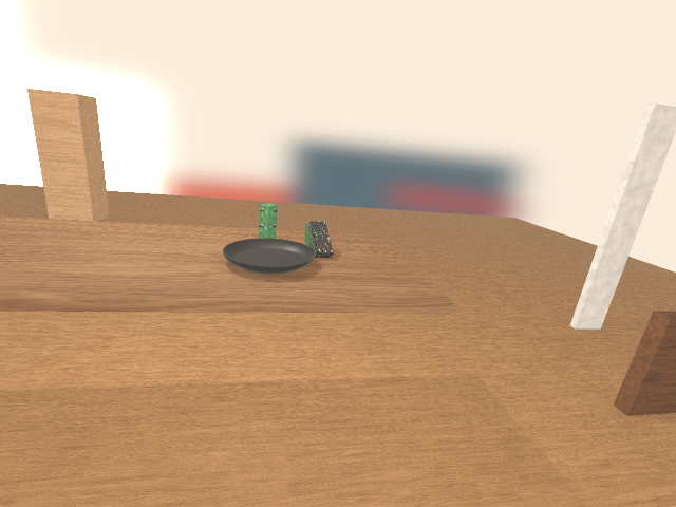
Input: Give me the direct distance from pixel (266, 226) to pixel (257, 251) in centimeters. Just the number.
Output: 13.2
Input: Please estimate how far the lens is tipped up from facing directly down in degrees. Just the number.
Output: 72
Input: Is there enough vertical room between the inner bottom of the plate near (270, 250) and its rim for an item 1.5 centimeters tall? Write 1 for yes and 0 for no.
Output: 1
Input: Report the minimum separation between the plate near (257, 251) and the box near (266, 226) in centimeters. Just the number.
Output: 5.1
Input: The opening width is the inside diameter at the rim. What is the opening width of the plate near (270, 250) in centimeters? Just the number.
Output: 25.5
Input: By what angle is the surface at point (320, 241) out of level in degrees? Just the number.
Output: 37
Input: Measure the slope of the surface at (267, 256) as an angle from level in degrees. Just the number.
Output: 0
